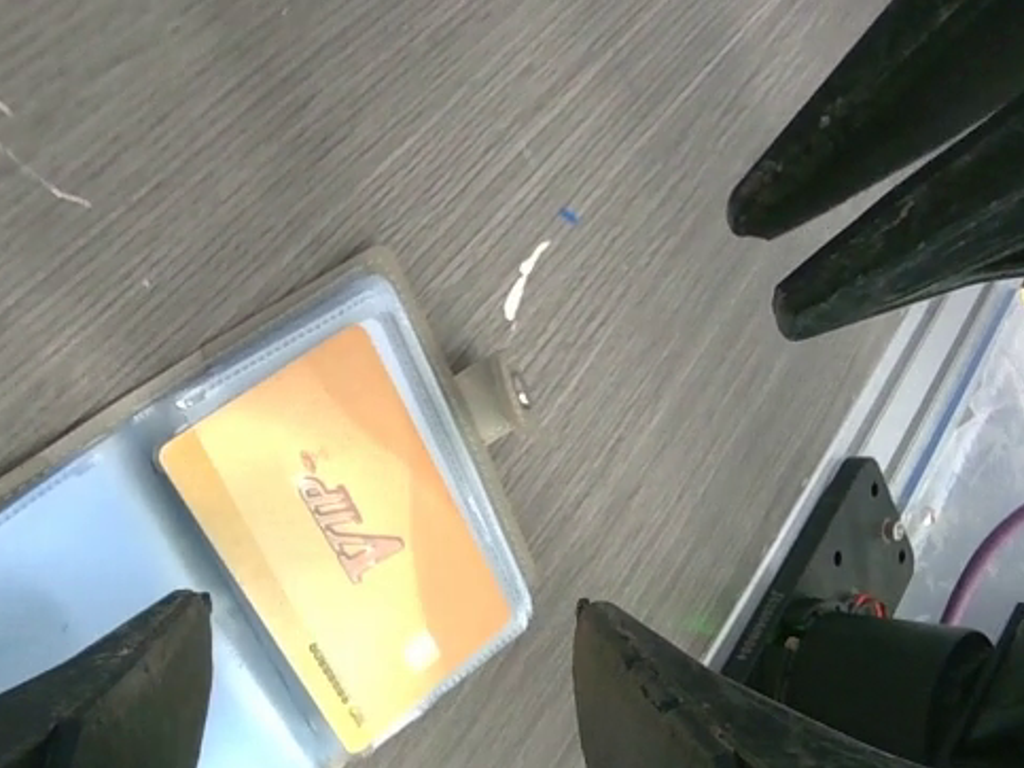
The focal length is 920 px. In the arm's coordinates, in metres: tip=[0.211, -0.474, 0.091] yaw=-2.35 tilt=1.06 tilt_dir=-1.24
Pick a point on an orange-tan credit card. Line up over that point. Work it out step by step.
Orange-tan credit card: at (302, 469)
Spot straight below the gripper: (229, 597)
Error right in the image ~ 0.014 m
Error up in the image ~ 0.027 m
Image right, in the arm's axes = (cos(yaw), sin(yaw)) = (cos(-2.35), sin(-2.35)) = (-0.703, -0.711)
Image up, in the arm's axes = (-sin(yaw), cos(yaw)) = (0.711, -0.703)
Move = error right * image right + error up * image up = 0.014 * (-0.703, -0.711) + 0.027 * (0.711, -0.703) = (0.009, -0.029) m
Goal = tip + move = (0.211, -0.474) + (0.009, -0.029) = (0.220, -0.503) m
Distance to move = sqrt(0.009**2 + (-0.029)**2) = 0.030 m
Lined up before the move (within 0.02 m)? 0.030 >= 0.02, so no
